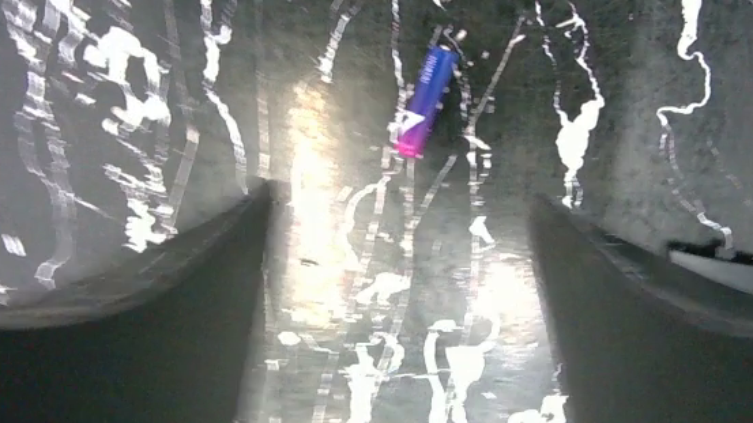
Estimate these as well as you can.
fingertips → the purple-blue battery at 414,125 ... 58 mm
